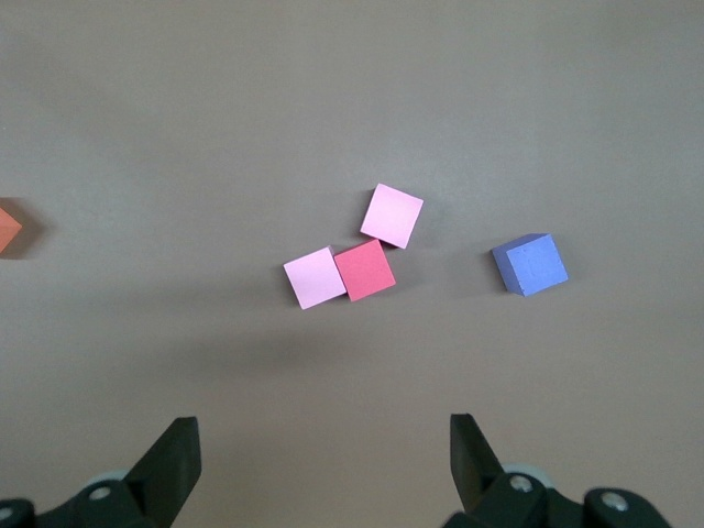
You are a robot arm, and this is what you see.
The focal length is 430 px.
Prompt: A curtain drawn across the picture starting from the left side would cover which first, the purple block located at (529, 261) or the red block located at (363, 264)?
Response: the red block

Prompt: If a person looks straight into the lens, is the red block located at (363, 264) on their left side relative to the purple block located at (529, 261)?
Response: no

